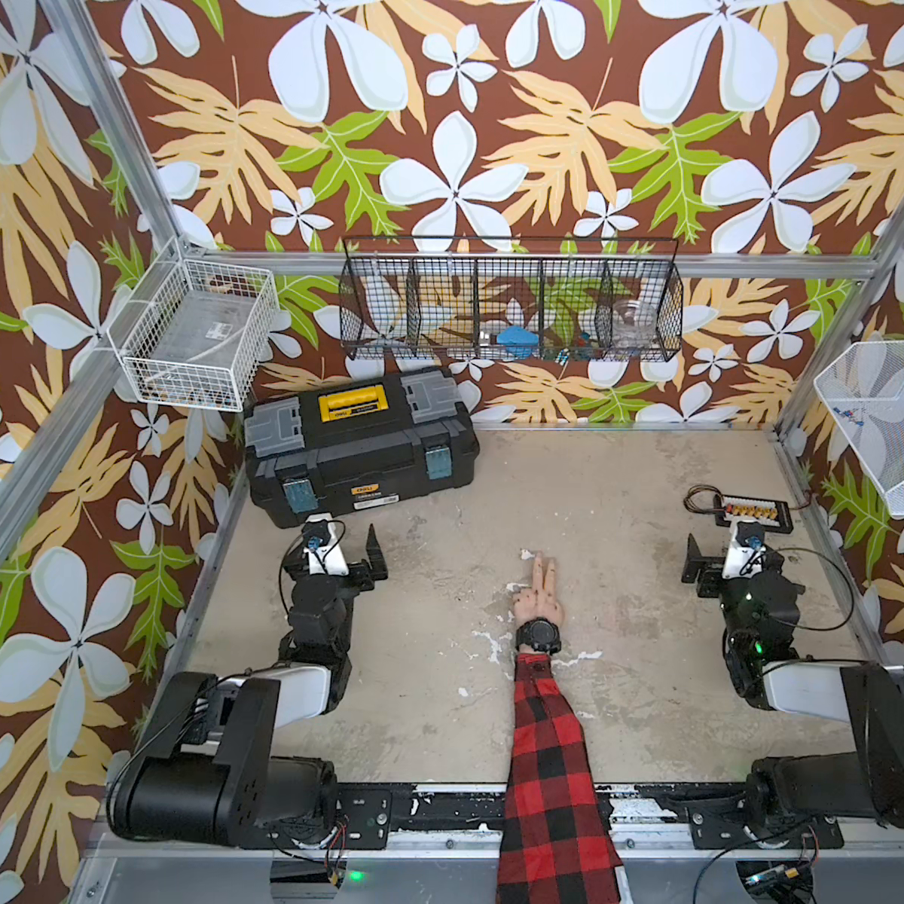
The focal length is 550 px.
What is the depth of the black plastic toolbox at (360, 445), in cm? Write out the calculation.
Edges: (347, 383), (373, 507)
True size ≈ 24.1 cm
Size in pixels = √((373 - 347)² + (507 - 383)²) = 127 px
Distance = focal length × true size / size in pixels = 550 × 24.1 / 127 = 104.4 cm
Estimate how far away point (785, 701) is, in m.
0.639
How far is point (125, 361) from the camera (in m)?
0.755
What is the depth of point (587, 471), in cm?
115.4
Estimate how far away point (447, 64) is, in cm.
73.9
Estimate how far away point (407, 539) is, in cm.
104.9
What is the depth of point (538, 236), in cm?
93.0
